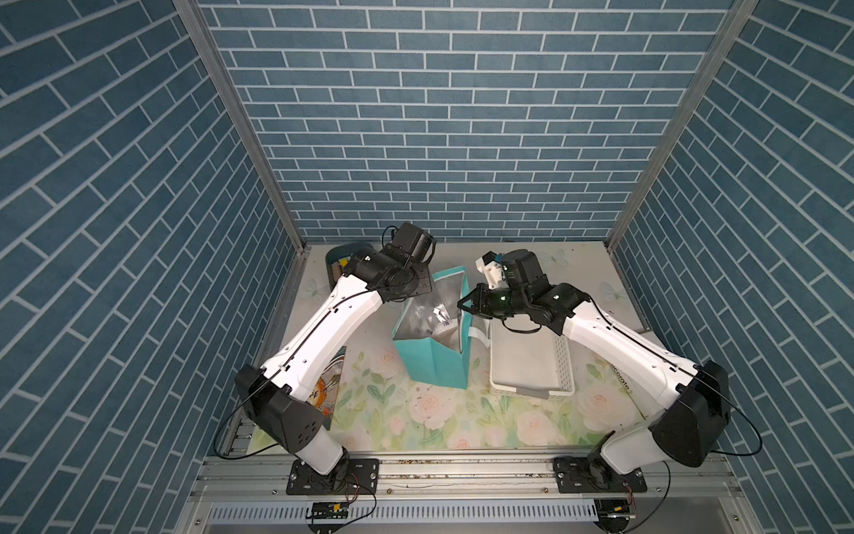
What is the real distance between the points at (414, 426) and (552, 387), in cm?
37.8
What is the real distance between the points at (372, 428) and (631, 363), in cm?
62.7
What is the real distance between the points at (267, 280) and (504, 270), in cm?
81.8
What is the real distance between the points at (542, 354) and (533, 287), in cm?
42.6
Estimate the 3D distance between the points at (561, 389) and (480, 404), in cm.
22.2
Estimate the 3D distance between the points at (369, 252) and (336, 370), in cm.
52.9
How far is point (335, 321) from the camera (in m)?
0.465
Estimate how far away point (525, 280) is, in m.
0.604
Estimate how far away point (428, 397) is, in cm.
87.3
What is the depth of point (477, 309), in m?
0.668
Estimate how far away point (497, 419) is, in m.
0.836
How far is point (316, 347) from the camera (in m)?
0.446
